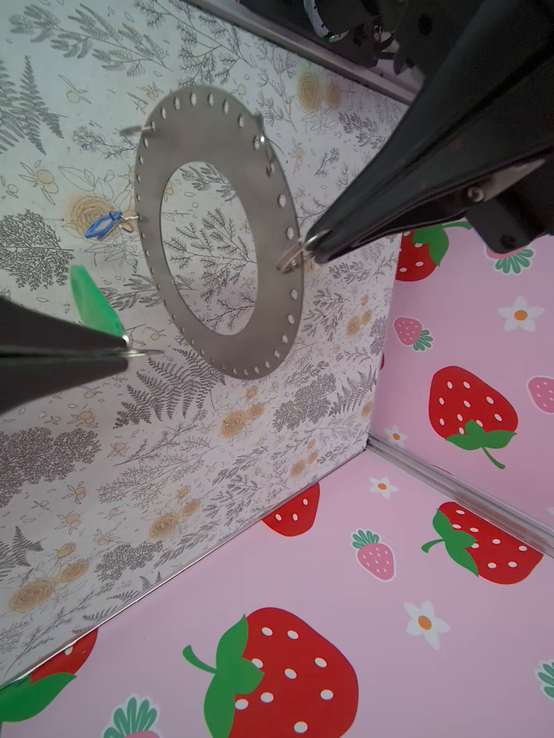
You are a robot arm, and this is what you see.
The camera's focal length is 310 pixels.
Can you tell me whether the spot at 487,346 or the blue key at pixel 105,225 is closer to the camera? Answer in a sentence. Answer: When the spot at 487,346 and the blue key at pixel 105,225 are compared by distance to the camera, the closer is the blue key at pixel 105,225.
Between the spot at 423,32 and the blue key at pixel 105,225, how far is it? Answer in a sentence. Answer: The estimated distance from the spot at 423,32 to the blue key at pixel 105,225 is 10.6 in.
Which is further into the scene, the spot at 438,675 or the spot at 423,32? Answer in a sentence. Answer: Between the spot at 423,32 and the spot at 438,675, the one that lies farther from the camera is the spot at 438,675.
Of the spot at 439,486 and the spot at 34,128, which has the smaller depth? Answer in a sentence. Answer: Depth-wise, of the spot at 439,486 and the spot at 34,128, the nearer is the spot at 34,128.
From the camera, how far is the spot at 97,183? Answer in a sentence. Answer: Seen from the camera, the spot at 97,183 lies at a depth of 10.8 in.
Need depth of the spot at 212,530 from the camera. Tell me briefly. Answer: The spot at 212,530 sits 21.5 in from the camera.
